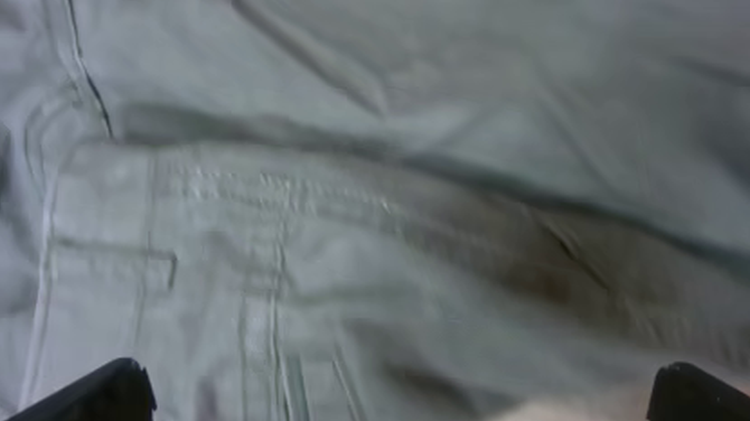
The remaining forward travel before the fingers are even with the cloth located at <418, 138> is 13 centimeters.
